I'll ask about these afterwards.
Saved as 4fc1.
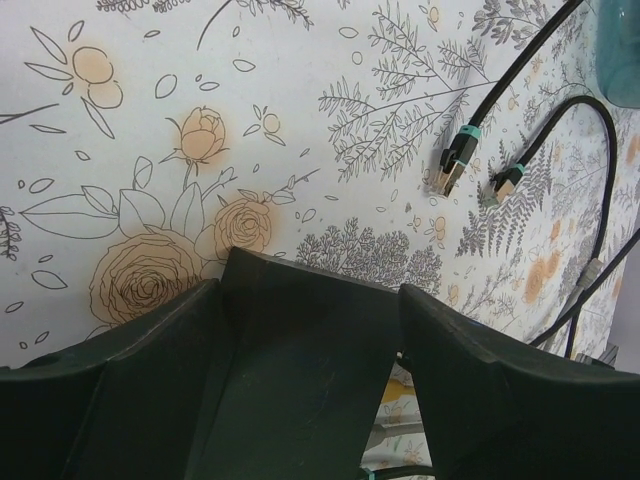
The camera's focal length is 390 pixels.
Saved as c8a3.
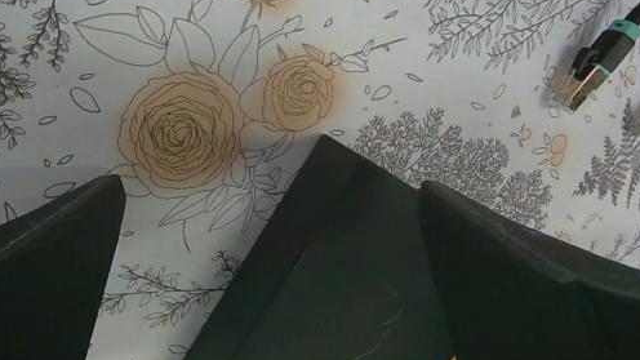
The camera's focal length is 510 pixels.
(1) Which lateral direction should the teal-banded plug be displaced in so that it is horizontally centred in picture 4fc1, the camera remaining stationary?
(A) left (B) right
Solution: A
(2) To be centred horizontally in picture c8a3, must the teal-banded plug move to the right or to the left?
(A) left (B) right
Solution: A
